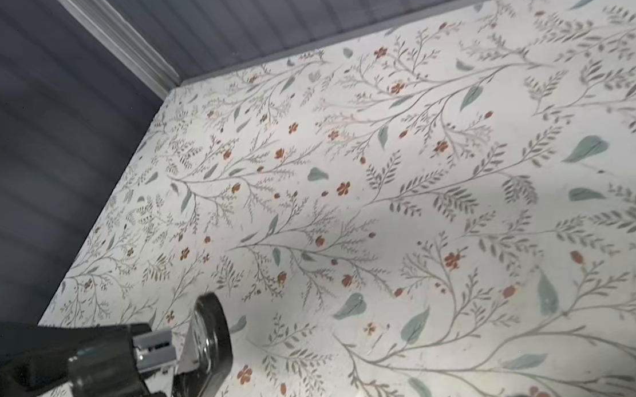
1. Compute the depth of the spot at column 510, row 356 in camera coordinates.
roughly 265 mm
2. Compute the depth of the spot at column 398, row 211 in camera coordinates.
roughly 369 mm
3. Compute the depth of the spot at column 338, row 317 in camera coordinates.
roughly 346 mm
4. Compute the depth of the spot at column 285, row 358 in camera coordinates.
roughly 353 mm
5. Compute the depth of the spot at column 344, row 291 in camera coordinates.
roughly 356 mm
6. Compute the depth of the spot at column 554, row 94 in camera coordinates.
roughly 345 mm
